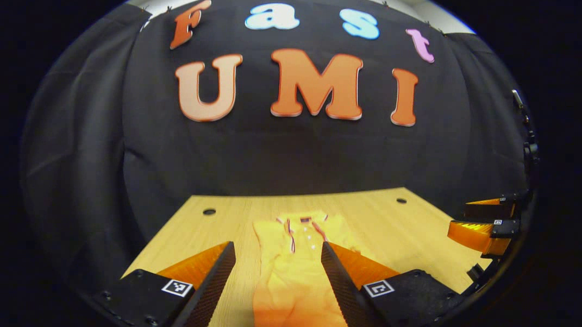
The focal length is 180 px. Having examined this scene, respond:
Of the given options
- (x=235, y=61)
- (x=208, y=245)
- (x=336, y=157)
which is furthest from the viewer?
(x=336, y=157)

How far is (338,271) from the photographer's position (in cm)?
9.3

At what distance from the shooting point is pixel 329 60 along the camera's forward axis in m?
0.61

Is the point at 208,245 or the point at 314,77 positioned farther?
the point at 314,77

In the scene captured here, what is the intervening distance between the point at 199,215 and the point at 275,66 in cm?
71.2

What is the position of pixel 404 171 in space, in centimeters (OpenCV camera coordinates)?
(54.1, 3.5, 69.9)

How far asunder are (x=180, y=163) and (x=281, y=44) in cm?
74.7

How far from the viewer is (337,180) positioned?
802mm

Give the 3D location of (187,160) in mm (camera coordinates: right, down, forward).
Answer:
(-455, -20, 668)

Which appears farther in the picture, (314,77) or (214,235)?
(314,77)

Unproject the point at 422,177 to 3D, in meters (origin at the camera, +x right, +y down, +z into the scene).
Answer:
(0.613, 0.065, 0.635)

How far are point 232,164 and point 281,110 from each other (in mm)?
327

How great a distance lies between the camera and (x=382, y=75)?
621 millimetres

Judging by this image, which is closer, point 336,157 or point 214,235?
point 214,235

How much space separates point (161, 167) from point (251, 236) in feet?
1.92

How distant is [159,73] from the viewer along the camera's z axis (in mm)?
530

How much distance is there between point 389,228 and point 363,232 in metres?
0.10

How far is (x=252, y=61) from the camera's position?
59.0 cm

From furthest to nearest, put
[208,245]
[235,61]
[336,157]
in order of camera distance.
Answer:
[336,157], [235,61], [208,245]

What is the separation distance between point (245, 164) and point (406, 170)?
2.427 feet

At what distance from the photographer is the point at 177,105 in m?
0.60

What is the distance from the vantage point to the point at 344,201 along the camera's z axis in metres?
0.64

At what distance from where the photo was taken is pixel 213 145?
2.205 feet
